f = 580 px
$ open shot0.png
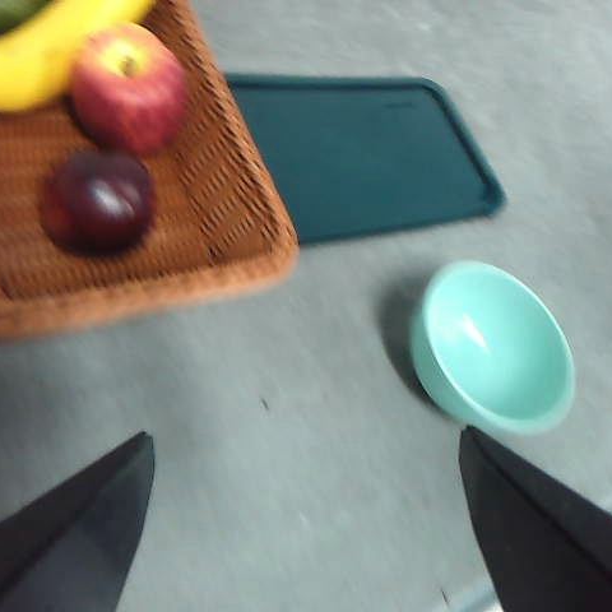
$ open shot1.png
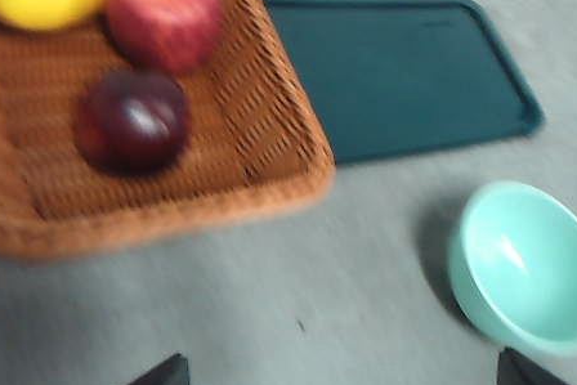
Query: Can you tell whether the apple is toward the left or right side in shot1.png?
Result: left
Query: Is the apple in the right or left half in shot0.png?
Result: left
